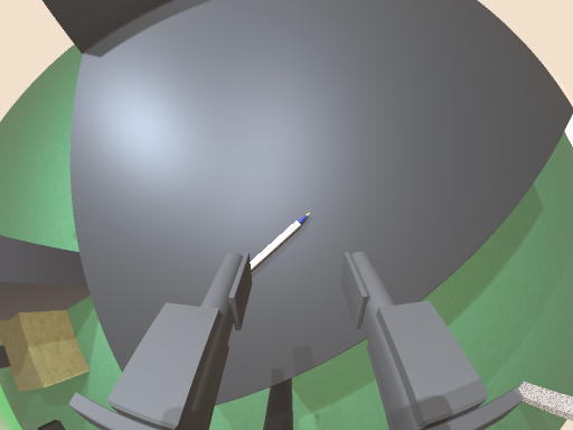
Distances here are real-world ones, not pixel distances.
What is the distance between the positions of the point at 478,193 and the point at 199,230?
0.464m

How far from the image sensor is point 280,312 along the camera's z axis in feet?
0.927

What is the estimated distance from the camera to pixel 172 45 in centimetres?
41.4

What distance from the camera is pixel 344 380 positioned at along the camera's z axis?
1051mm

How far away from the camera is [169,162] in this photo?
33.4cm

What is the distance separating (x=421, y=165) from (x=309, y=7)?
501 mm

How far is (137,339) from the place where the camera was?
0.269m

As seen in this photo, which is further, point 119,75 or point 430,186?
point 119,75

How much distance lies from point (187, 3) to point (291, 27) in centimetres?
39.7

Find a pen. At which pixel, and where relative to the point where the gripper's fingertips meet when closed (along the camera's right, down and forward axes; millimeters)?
(276, 242), offset (-18, 6, 174)

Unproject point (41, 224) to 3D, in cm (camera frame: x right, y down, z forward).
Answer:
(-216.7, 8.4, 127.3)

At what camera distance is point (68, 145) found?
57.11 inches

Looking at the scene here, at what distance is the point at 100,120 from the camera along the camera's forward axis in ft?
1.200

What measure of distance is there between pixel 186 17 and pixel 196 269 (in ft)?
2.165

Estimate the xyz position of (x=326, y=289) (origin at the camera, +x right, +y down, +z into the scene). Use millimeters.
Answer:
(51, 96, 289)

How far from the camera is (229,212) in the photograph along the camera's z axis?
1.031 ft

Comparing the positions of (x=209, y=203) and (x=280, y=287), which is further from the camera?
(x=209, y=203)

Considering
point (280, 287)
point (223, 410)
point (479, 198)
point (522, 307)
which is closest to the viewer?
point (280, 287)
